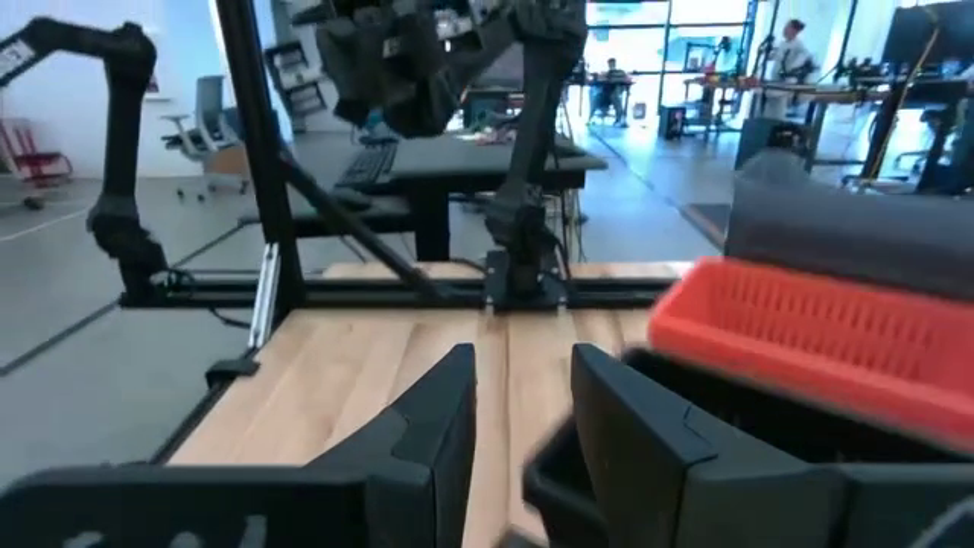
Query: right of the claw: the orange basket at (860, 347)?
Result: Yes
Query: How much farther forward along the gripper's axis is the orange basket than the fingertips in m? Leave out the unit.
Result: 0.186
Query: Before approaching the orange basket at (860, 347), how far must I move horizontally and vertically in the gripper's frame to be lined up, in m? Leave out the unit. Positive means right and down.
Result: 0.233, 0.098
